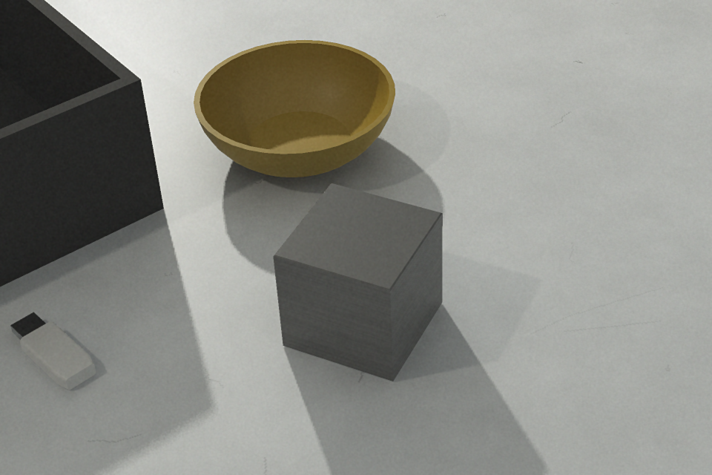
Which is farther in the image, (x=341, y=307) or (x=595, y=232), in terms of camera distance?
(x=595, y=232)

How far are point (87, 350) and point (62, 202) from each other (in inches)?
2.93

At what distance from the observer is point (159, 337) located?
556mm

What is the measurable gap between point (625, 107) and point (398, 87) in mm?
122

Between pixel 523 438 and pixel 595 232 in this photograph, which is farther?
pixel 595 232

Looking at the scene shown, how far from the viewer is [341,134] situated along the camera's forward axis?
25.92 inches

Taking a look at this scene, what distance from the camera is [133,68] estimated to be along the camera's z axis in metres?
0.722

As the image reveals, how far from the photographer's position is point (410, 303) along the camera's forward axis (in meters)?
0.524

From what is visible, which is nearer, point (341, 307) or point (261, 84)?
point (341, 307)

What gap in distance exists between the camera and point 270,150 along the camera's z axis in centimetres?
60.1

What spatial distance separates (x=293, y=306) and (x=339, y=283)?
0.031 meters

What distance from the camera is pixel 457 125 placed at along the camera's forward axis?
26.27 inches

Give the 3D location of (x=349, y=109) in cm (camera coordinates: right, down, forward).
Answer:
(-0.3, -6.7, 66.8)

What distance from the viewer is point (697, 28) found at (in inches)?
28.75

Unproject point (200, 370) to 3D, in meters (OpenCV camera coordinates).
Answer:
(-0.066, 0.056, 0.540)

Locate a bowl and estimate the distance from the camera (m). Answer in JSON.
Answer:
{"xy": [295, 106], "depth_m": 0.677}

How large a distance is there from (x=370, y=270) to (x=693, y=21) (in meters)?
0.328

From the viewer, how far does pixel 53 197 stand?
0.579 metres
